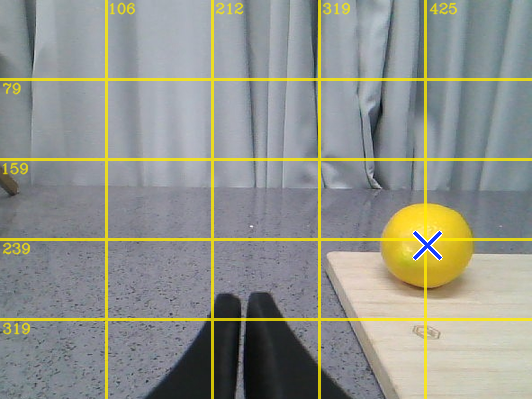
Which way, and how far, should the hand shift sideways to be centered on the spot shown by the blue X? Right 0.138 meters.
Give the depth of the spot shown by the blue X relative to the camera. 0.330 meters.
